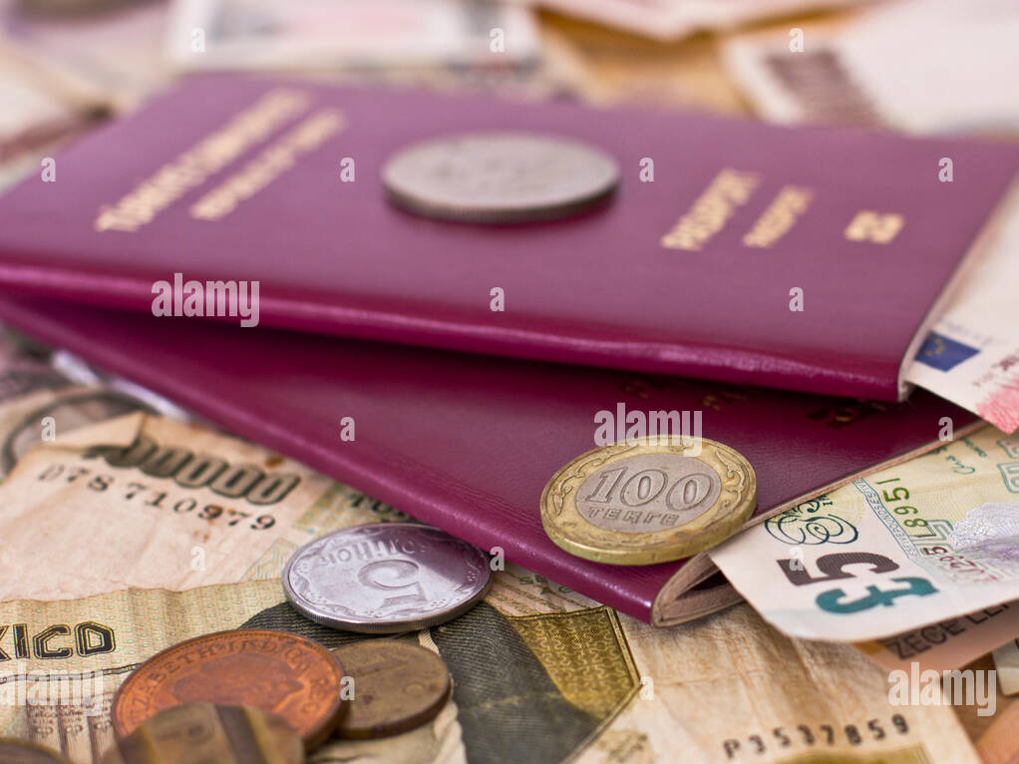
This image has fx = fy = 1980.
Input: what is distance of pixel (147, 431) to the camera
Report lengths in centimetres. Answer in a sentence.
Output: The depth is 25 cm.
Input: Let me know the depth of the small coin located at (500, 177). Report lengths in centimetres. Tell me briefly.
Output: About 27 cm from the camera.
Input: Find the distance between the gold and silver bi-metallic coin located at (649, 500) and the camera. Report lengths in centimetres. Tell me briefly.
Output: Maybe 21 cm.
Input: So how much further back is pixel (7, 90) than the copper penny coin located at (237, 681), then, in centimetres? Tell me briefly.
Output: Approximately 15 cm.
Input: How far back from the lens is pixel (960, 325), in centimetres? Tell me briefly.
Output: Looks like 24 cm.
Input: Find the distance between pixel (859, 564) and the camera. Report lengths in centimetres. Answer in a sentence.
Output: Pixel (859, 564) sits about 21 cm away.
